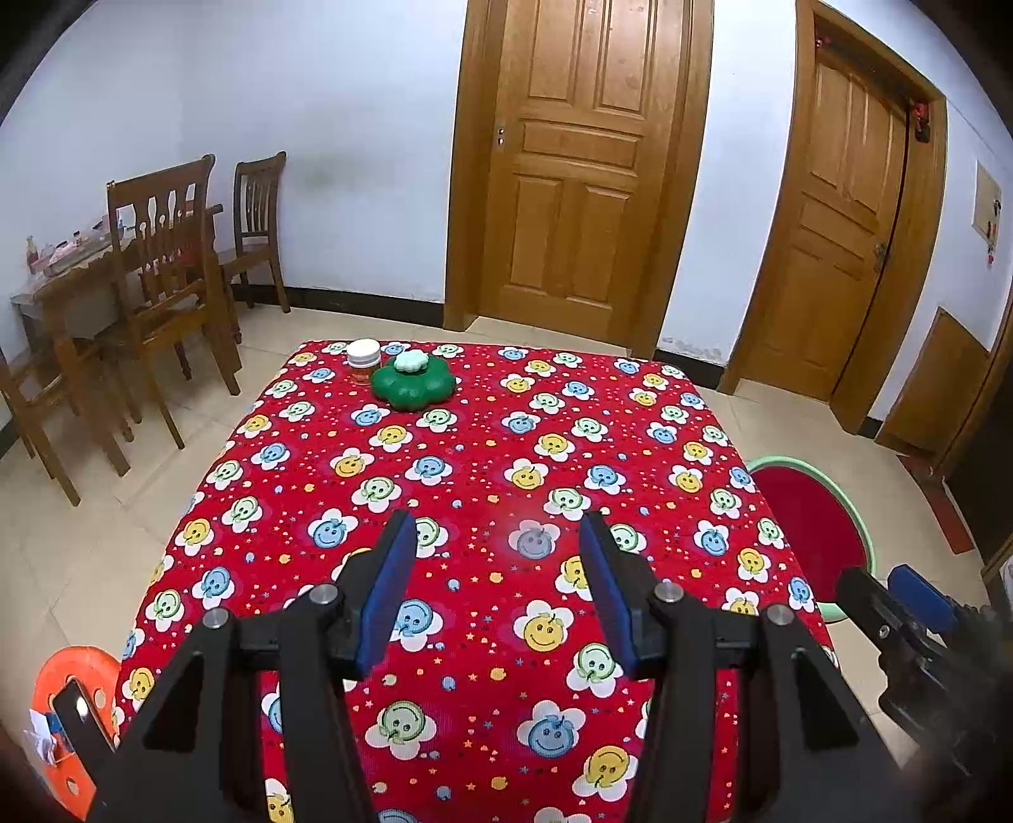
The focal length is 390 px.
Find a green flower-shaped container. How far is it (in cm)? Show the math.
Location: (415, 380)
Edge pixels: (371, 386), (455, 382)
Size in the image = √((455 - 371)² + (386 - 382)²) = 84 px
Physical size ≈ 9.4 cm
Distance from the camera = focal length × physical size / size in the image = 390 × 9.4 / 84 = 43.6 cm
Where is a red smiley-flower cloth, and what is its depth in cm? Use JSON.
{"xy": [482, 456], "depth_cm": 36.0}
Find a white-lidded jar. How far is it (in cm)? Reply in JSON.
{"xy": [364, 358], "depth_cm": 42.0}
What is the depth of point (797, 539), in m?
0.446
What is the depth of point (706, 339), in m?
1.514
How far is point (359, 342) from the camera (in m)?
0.437
